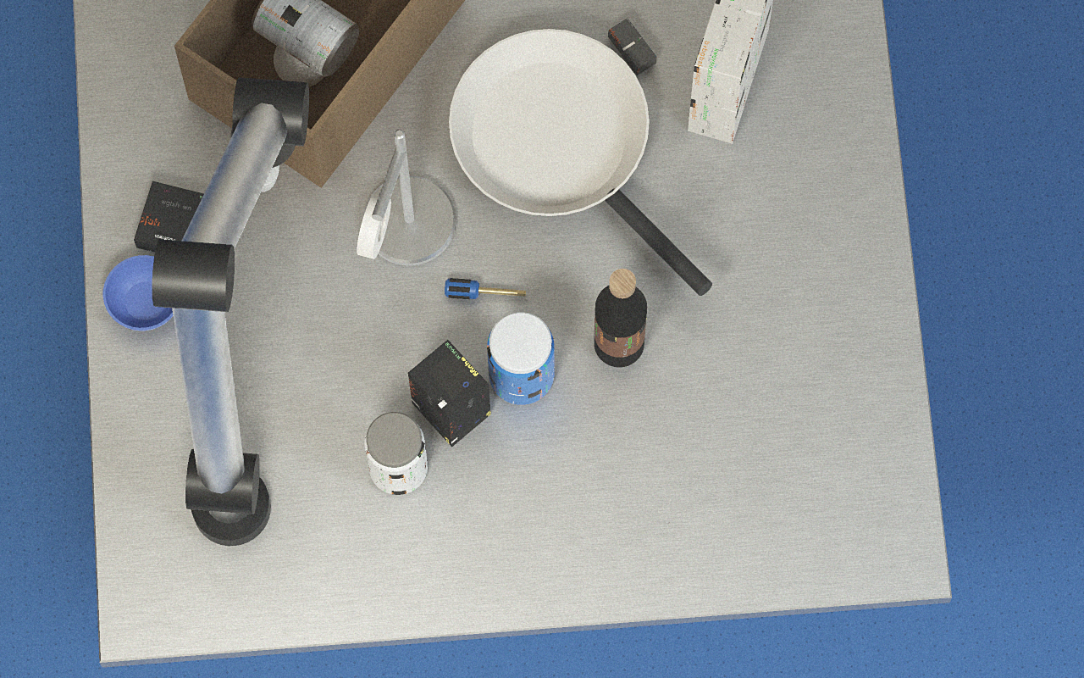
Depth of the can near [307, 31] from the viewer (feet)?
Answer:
13.7
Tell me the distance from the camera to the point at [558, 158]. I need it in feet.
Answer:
14.0
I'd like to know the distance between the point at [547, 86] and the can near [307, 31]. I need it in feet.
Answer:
1.0
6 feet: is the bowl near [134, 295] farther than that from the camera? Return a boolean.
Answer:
True
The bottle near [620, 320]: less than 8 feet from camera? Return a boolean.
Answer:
False
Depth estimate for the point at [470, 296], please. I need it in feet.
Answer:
13.8
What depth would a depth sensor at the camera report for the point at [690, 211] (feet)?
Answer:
13.9
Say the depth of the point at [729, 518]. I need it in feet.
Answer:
13.5
